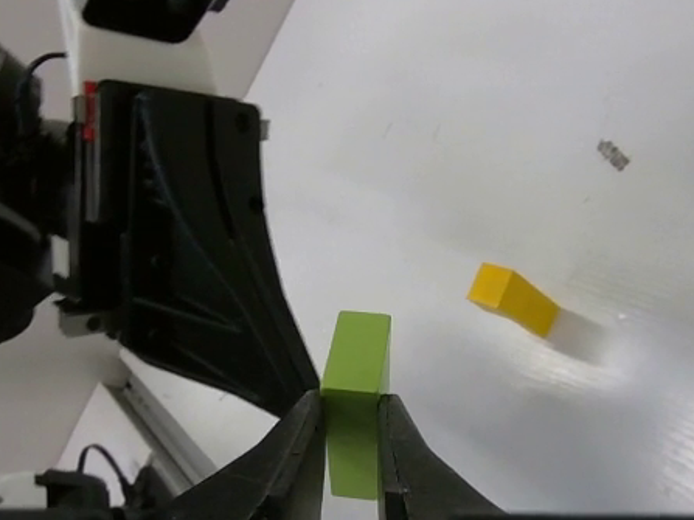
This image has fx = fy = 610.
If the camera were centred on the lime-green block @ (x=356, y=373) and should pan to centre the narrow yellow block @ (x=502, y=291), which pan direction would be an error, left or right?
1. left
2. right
1
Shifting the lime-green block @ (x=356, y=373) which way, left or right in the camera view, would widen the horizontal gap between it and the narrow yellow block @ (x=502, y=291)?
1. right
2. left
2
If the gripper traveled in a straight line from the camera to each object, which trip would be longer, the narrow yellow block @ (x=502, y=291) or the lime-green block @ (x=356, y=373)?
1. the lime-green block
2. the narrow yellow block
2
